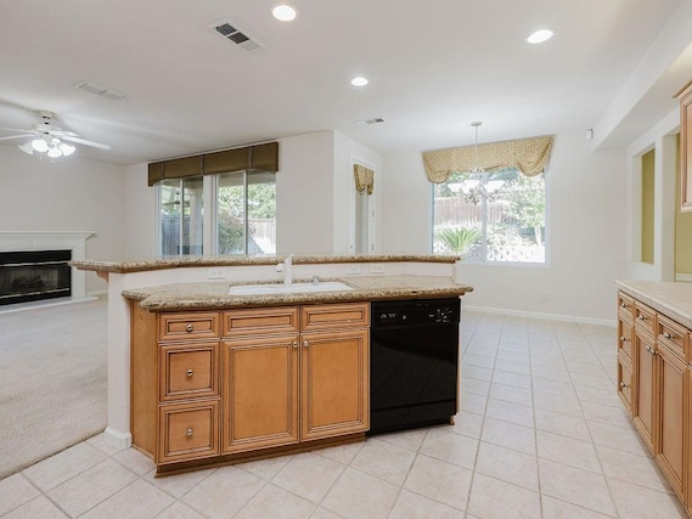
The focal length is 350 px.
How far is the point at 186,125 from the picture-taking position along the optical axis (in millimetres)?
4645

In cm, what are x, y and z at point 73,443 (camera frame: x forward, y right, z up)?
(201, -159, -107)

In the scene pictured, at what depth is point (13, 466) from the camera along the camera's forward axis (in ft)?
5.85

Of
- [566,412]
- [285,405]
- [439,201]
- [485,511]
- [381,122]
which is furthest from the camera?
[439,201]

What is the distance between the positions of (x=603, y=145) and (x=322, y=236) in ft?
12.4

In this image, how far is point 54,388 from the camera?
270 cm

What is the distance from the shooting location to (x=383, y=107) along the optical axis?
4034 mm

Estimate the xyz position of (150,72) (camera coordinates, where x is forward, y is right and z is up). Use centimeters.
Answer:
(312, -177, 169)

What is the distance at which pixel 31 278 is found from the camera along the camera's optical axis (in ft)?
19.3

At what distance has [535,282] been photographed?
535 cm

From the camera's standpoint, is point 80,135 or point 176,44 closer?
point 176,44

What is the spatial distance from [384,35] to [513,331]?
12.3 feet

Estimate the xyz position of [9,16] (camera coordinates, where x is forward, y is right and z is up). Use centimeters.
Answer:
(229, -226, 163)

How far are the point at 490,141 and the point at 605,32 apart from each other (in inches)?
110

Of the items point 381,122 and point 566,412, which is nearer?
point 566,412

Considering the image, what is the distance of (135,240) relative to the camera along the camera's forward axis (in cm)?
713

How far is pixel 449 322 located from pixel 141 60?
3205mm

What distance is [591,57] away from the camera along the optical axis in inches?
115

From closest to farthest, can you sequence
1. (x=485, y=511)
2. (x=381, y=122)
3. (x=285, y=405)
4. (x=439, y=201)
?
(x=485, y=511) → (x=285, y=405) → (x=381, y=122) → (x=439, y=201)

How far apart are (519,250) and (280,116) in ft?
13.2

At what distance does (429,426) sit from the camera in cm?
231

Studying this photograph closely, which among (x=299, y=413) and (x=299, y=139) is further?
(x=299, y=139)

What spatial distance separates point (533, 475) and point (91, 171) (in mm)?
8073
